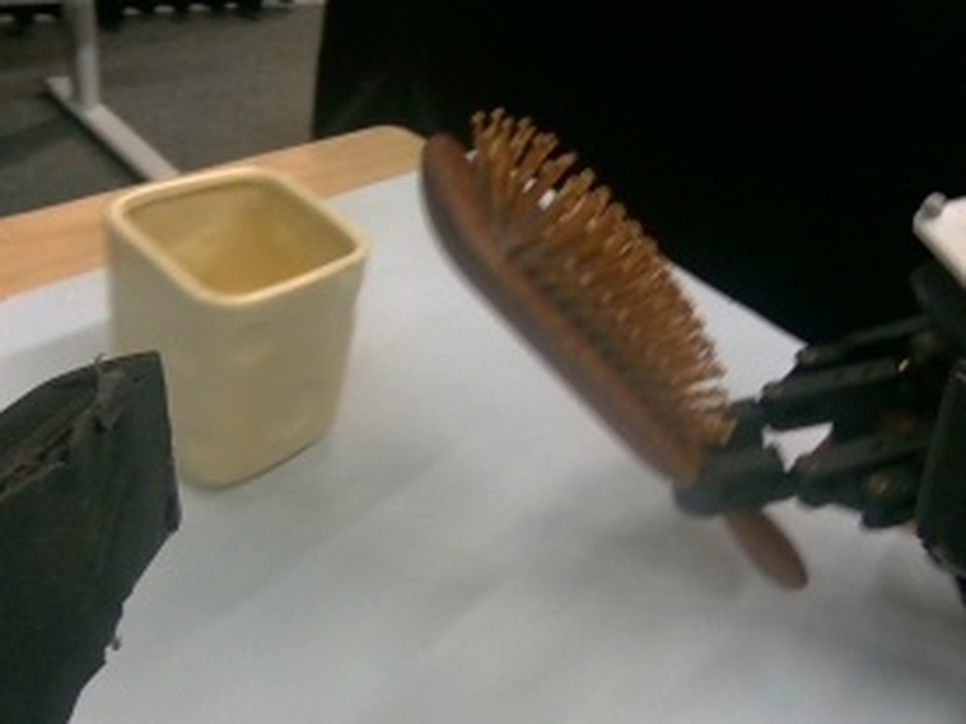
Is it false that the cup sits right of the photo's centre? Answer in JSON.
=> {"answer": "yes"}
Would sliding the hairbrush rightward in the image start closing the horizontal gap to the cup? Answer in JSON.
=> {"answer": "no"}
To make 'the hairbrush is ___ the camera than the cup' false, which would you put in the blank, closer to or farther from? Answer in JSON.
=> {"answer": "farther from"}
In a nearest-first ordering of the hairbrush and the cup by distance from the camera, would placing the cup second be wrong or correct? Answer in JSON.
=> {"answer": "correct"}
